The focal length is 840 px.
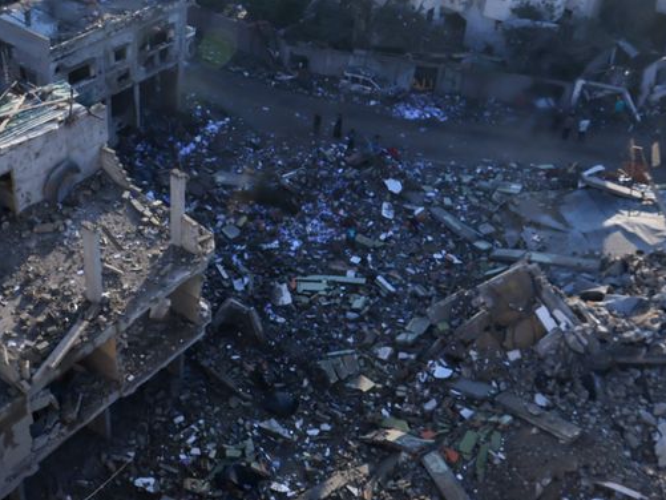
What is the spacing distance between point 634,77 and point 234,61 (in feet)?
42.7

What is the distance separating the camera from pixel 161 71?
23141 mm

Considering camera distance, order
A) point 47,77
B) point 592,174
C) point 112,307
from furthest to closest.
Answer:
point 592,174, point 47,77, point 112,307

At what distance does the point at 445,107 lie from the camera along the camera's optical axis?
87.5 ft

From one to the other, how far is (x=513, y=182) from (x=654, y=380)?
303 inches

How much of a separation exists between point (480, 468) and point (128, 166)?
11802mm

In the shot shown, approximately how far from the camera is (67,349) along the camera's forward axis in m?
12.5

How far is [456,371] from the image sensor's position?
1739 centimetres

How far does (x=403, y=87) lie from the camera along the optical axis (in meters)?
27.3

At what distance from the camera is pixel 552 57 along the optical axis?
2722 cm

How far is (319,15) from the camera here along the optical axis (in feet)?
93.6

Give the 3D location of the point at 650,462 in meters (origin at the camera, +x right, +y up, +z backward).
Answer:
(5.38, -3.56, -15.93)

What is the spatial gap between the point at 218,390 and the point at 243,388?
494 millimetres

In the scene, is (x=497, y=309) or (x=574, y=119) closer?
(x=497, y=309)

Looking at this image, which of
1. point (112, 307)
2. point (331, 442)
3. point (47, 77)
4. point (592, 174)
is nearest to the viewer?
point (112, 307)

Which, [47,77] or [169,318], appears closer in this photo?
[169,318]

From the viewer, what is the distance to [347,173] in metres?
22.9

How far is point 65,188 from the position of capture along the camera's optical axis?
1493 cm

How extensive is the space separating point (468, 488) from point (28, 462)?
7380 mm

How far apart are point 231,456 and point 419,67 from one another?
15.7 metres

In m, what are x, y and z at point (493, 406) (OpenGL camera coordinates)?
(2.91, -2.84, -16.75)

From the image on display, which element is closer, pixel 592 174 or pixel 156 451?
pixel 156 451

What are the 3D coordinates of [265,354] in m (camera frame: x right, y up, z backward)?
(-1.45, -2.08, -17.57)
